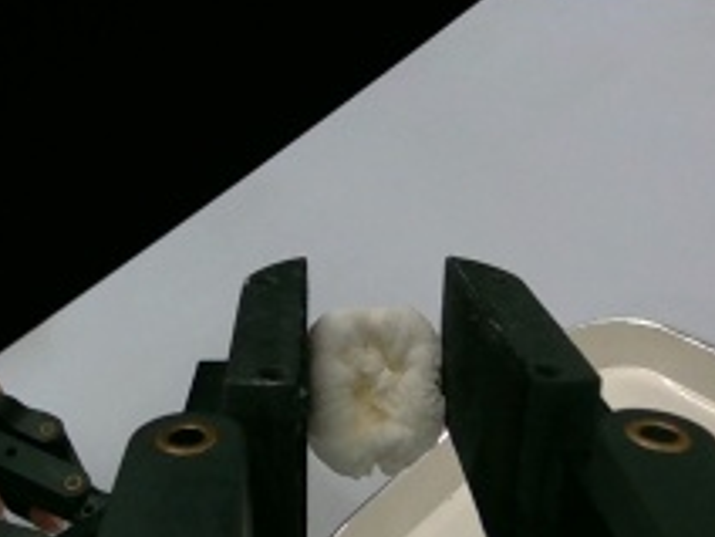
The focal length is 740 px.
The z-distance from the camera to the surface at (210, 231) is 19.3 in.
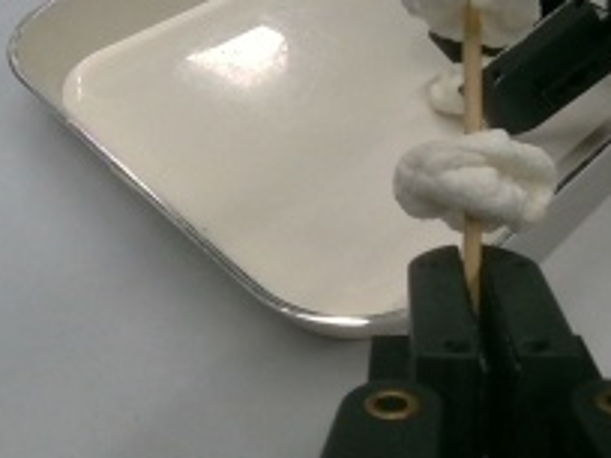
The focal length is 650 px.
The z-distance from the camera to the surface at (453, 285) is 3.5 in.
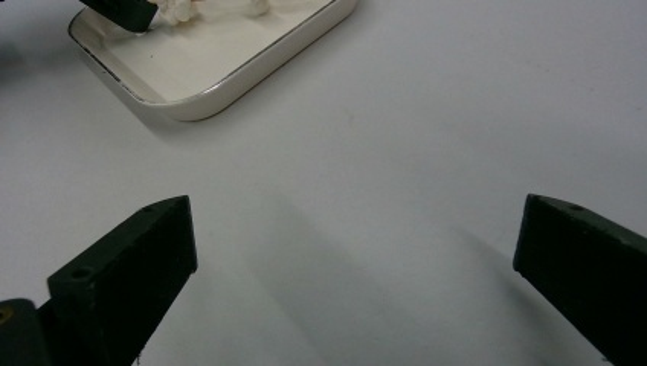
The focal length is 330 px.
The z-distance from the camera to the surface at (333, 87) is 6.4 in.
